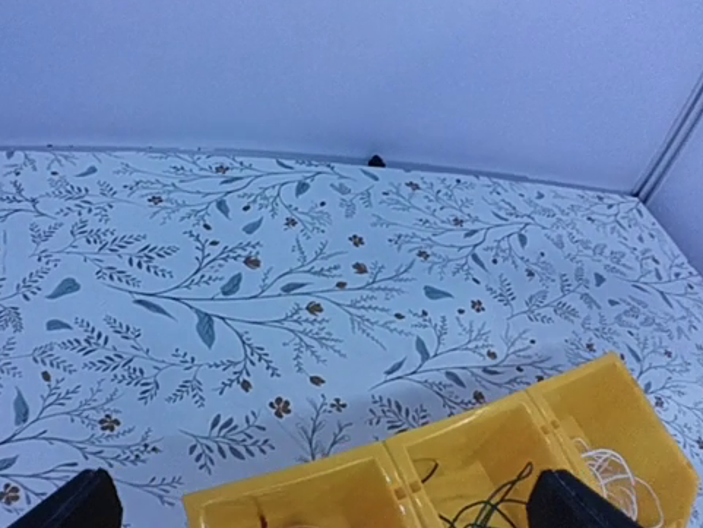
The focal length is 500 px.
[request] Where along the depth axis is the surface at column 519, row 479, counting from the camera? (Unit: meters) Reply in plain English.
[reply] Along the camera's viewing axis, the surface at column 519, row 479 is 0.326 m out.
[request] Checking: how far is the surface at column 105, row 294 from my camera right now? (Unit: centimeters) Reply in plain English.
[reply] The distance between the lens and the surface at column 105, row 294 is 38.7 cm.
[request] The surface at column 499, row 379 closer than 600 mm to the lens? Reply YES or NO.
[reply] YES
